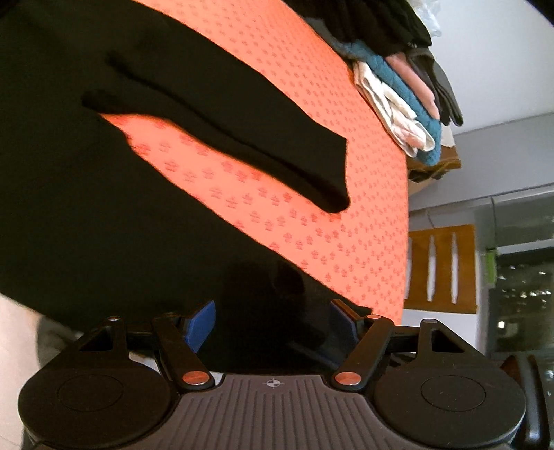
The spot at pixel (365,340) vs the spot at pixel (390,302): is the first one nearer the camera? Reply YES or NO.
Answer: YES
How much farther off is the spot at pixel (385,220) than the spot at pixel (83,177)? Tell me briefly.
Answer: About 31.4cm further away.
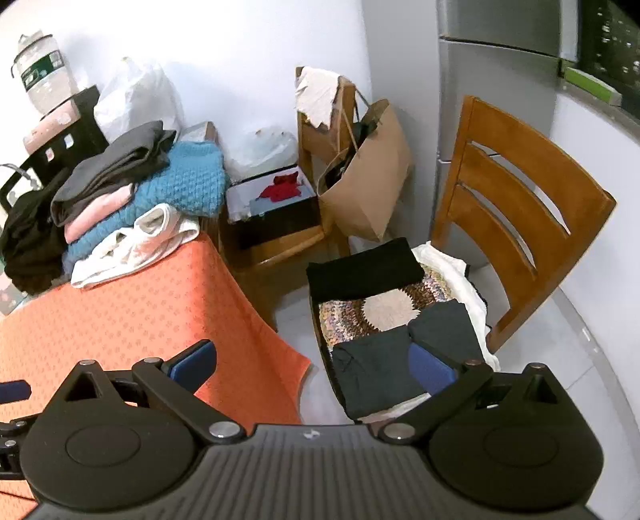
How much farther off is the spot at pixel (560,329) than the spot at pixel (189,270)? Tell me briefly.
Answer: About 53.0cm further away.
